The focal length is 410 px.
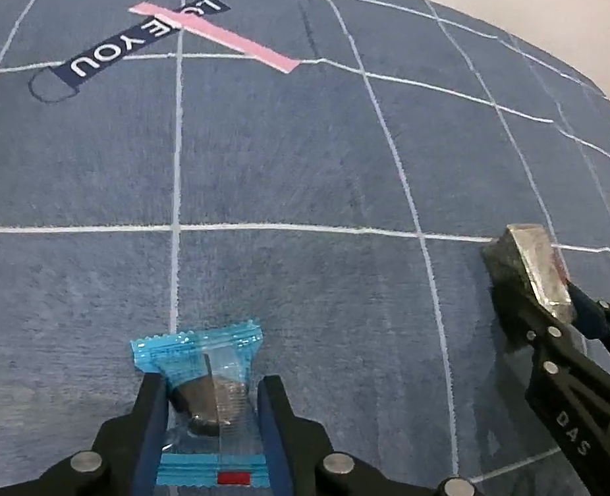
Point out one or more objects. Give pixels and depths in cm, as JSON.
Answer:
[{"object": "pink strip", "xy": [219, 37], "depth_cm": 24.2}, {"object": "blue checked cloth", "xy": [284, 165], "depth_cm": 20.4}]

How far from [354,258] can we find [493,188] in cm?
12.6

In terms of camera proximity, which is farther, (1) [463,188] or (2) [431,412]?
(1) [463,188]

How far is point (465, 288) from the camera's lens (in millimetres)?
203

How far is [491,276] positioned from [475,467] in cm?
10.1

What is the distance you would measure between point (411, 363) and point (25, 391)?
165 mm

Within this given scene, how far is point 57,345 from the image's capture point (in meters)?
0.14

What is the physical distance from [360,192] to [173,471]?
0.518ft

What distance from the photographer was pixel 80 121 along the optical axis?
184 millimetres

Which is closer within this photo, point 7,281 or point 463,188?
point 7,281

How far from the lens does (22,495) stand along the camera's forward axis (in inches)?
2.10

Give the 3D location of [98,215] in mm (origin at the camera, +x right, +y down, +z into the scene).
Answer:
(-92, -16, 164)

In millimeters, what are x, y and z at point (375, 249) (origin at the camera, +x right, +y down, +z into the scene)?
(35, 0, 196)

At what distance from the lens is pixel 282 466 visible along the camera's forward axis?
7.8 cm

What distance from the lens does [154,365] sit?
12.4 centimetres

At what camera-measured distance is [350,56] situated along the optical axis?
268mm

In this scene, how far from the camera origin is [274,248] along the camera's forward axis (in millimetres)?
181

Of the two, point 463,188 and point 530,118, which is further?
point 530,118
